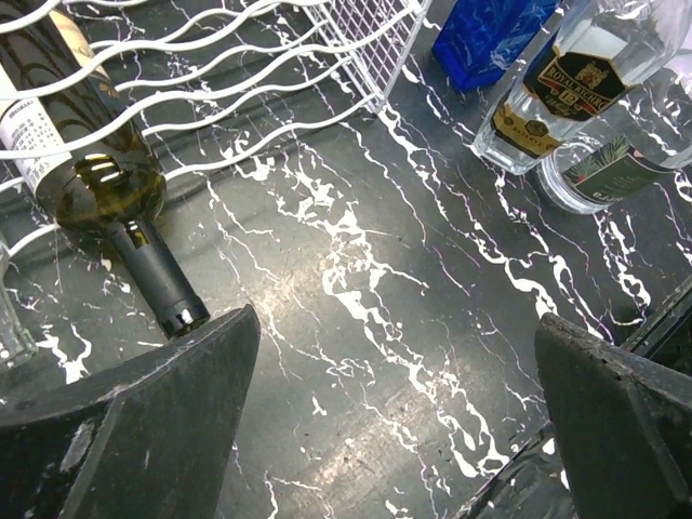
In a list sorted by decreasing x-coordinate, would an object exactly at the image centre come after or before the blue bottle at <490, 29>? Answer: after
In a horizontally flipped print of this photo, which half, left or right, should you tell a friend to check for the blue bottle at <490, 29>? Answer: left
